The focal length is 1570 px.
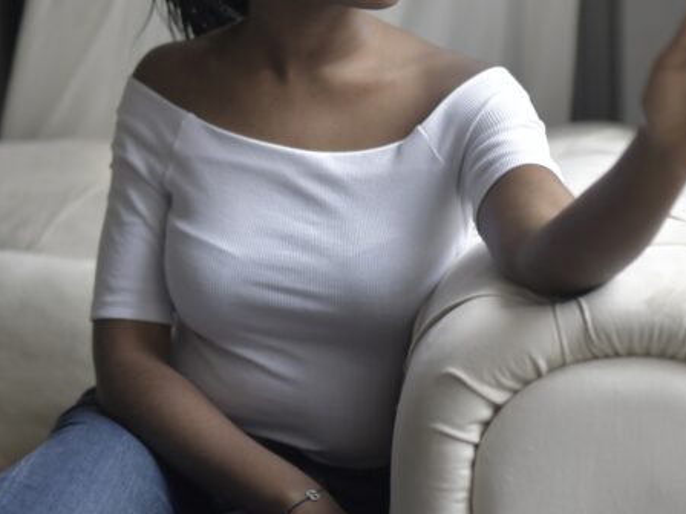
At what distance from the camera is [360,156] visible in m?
1.02

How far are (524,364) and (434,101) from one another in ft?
0.84

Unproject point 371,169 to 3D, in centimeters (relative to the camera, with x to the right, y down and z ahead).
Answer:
(2, -6, 101)

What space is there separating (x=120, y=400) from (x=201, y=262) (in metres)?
0.11

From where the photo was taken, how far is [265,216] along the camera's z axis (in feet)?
3.38

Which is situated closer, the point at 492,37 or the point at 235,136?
the point at 235,136

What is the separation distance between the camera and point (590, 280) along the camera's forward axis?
0.83 meters

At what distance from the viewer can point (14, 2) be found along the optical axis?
7.03ft

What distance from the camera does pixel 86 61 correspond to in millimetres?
1564

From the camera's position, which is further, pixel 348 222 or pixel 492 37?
pixel 492 37

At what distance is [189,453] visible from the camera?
3.34ft

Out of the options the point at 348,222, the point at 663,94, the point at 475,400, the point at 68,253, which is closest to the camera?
the point at 663,94

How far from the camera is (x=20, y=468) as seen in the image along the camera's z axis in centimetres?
98

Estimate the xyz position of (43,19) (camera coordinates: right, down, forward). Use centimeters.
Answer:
(-30, -24, 158)

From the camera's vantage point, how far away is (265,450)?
39.7 inches

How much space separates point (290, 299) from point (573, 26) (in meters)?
0.60

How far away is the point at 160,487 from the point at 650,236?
0.39 meters

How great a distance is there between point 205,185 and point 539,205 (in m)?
0.25

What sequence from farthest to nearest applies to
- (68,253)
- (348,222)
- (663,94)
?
1. (68,253)
2. (348,222)
3. (663,94)

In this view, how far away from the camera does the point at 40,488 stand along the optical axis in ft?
3.13

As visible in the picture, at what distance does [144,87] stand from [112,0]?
1.49ft

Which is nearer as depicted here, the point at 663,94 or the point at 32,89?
the point at 663,94

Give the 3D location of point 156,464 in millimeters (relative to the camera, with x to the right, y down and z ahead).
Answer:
(-123, 137, 1044)
